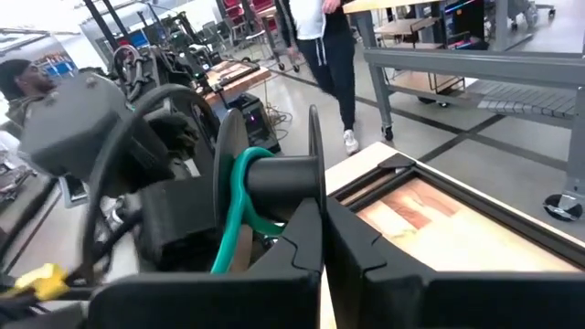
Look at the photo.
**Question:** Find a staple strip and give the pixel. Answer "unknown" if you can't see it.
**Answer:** unknown

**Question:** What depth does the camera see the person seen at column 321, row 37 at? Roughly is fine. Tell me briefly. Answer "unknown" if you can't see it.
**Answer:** 2.1 metres.

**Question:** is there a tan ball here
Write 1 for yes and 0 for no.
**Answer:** 0

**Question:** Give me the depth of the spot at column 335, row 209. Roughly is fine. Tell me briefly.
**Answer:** 0.1 metres, roughly.

